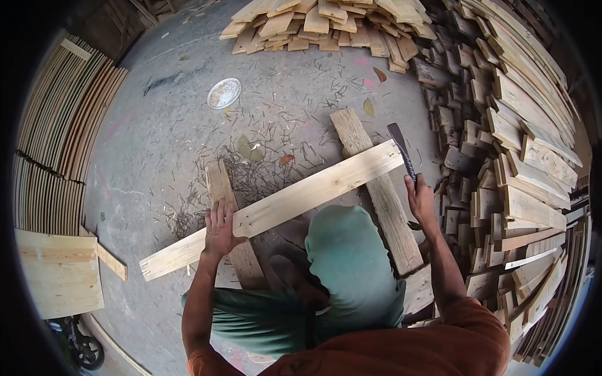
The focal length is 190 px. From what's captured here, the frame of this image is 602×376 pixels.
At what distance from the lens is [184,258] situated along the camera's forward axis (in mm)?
600

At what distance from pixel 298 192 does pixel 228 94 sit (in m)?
0.65

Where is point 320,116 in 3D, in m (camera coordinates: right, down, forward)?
(0.079, -0.303, 0.778)

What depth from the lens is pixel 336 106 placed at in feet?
2.58

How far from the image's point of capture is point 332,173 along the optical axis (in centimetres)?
60.3

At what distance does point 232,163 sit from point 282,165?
0.713 feet

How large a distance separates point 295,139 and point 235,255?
1.623 feet

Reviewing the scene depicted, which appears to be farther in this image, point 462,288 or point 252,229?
point 252,229

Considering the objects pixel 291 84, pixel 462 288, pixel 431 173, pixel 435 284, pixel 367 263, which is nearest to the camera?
pixel 367 263

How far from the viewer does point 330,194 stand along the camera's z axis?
587 millimetres

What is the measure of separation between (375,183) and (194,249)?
0.67 m

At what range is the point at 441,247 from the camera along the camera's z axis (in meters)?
0.35

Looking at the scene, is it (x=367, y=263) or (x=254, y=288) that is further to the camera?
(x=254, y=288)

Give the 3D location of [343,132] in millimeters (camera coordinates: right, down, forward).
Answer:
(146, -194, 646)

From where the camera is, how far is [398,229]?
569mm

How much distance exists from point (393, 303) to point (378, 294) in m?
0.10

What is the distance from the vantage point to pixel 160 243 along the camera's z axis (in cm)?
74.3

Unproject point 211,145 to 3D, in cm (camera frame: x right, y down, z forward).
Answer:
(-41.0, -19.3, 80.5)

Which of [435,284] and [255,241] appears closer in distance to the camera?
[435,284]

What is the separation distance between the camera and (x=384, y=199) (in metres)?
0.59

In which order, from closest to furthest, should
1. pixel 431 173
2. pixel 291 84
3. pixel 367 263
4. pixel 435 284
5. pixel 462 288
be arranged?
pixel 367 263, pixel 462 288, pixel 435 284, pixel 431 173, pixel 291 84

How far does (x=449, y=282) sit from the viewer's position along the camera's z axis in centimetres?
30.2

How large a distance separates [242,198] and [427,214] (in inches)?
24.56
